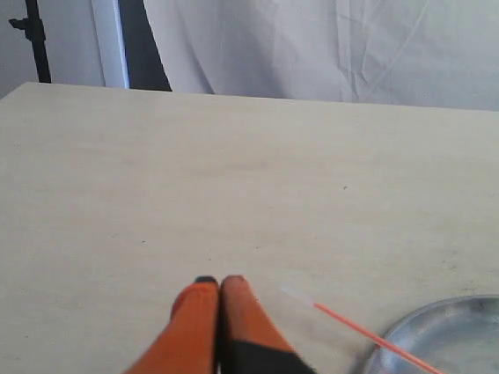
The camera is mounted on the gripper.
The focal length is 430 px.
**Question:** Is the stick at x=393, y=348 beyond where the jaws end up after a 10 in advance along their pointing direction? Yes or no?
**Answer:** no

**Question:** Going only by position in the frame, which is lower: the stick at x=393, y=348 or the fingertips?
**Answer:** the stick at x=393, y=348

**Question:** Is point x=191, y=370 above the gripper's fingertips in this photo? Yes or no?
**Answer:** no

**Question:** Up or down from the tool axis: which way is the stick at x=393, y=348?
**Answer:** down

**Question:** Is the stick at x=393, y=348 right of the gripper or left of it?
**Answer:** right

